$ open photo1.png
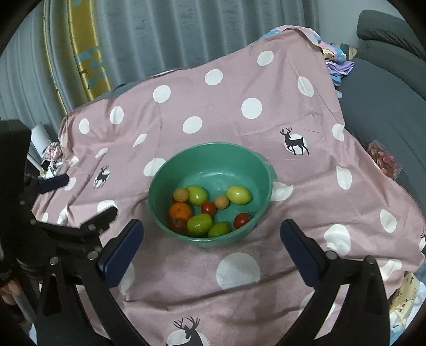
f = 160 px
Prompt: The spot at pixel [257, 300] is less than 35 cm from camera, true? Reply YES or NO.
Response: YES

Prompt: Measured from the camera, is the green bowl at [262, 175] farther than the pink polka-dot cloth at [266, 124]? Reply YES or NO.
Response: NO

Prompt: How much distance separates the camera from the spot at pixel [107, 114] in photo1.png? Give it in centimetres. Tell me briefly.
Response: Looks like 52.0 cm.

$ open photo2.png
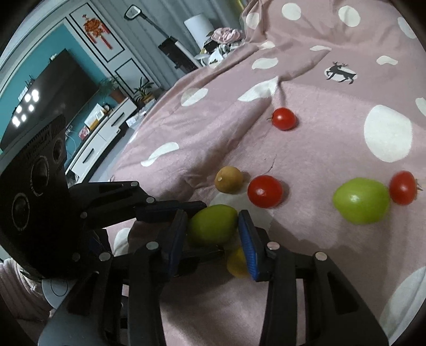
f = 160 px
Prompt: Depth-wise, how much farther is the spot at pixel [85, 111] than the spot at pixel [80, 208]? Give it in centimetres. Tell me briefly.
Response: Close to 143.3 cm.

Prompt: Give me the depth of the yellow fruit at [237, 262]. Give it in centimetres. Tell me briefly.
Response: 10.3 cm from the camera.

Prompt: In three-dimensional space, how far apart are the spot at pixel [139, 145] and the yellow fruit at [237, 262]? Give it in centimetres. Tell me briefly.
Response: Somewhere around 31.8 cm.

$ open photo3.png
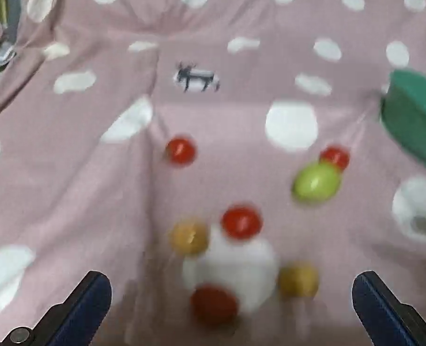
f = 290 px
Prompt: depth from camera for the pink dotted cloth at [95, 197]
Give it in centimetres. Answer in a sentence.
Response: That's 21.5 cm.

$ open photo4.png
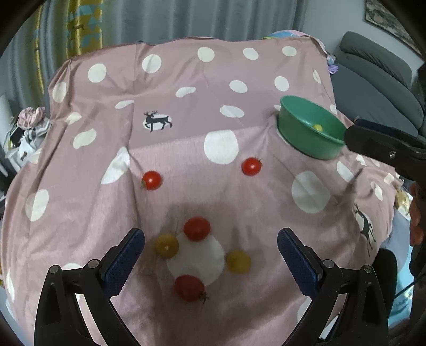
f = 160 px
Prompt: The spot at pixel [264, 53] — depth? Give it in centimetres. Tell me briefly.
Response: About 51.4 cm.

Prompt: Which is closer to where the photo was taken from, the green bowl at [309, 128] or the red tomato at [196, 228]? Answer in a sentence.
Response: It looks like the red tomato is nearer.

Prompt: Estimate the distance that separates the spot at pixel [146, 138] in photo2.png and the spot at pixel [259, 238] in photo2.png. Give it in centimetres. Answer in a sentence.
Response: The distance is about 32.8 cm.

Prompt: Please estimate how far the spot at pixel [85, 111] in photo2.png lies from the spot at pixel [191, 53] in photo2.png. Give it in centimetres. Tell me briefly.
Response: Approximately 157.3 cm.

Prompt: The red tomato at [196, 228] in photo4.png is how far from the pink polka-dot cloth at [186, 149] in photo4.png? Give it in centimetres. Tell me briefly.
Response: About 14.2 cm, straight-line.

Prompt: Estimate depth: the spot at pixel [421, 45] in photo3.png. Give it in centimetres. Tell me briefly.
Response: Around 54.5 cm.

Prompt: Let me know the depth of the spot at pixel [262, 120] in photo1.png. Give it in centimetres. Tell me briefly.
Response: Depth: 47.1 cm.

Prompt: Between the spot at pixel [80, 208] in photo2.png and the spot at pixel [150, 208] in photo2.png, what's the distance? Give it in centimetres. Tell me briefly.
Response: Estimated: 6.5 cm.

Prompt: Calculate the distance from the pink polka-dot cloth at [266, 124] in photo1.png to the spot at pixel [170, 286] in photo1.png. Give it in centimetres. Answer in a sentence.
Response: They're about 47.6 cm apart.

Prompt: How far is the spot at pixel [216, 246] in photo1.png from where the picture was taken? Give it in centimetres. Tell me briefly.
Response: About 22.8 cm from the camera.

